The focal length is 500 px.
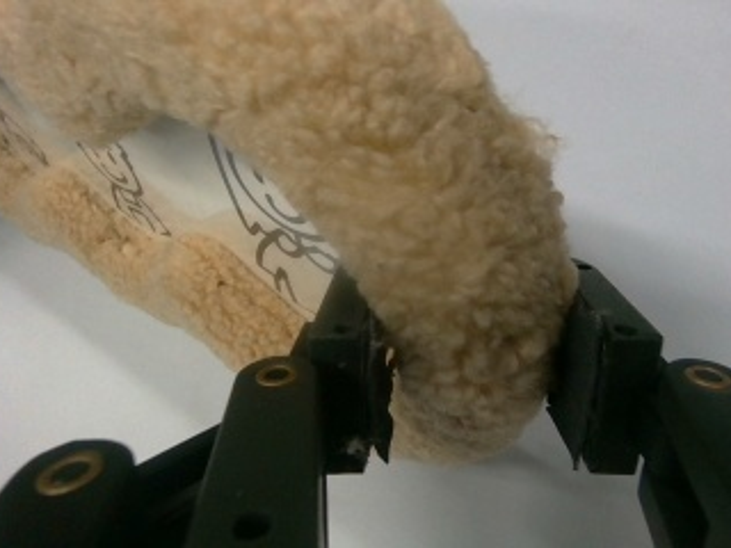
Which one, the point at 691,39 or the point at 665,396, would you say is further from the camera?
the point at 691,39

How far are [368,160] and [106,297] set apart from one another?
18.6 cm

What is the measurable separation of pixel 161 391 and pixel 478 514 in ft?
0.39

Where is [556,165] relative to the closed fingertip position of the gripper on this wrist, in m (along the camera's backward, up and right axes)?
(-0.073, 0.048, 0.053)

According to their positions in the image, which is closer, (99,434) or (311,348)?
(311,348)

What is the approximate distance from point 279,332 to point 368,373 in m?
0.07

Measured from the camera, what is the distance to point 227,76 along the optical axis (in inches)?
2.78

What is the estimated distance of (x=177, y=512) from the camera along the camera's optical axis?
0.212 ft

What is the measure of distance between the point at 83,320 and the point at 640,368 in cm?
21.4

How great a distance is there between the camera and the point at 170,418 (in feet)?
0.59

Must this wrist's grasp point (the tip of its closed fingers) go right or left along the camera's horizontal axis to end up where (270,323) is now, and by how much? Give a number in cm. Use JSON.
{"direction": "left", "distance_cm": 4.5}

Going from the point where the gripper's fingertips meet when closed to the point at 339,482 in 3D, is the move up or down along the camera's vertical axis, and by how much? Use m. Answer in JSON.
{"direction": "down", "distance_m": 0.056}

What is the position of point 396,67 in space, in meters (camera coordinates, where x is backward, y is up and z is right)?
(-0.067, 0.028, 0.004)

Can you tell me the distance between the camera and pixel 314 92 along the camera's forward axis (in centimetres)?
6.8

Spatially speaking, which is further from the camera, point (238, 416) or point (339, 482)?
point (339, 482)

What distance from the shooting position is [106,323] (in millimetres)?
212

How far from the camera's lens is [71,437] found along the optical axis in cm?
18.8

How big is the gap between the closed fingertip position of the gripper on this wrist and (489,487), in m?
0.06

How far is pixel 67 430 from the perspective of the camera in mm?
190

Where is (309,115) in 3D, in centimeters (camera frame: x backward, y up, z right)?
(-6.9, 2.2, -0.7)

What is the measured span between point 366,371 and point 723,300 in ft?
0.41

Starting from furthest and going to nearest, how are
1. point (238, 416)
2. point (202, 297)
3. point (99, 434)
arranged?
point (99, 434)
point (202, 297)
point (238, 416)

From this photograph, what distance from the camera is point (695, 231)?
0.15 meters

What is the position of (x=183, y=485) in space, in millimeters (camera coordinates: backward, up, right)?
(-67, -28, -24)

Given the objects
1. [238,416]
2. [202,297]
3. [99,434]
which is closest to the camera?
[238,416]

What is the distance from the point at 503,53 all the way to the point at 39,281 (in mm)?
235

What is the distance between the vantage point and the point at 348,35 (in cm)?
6.6
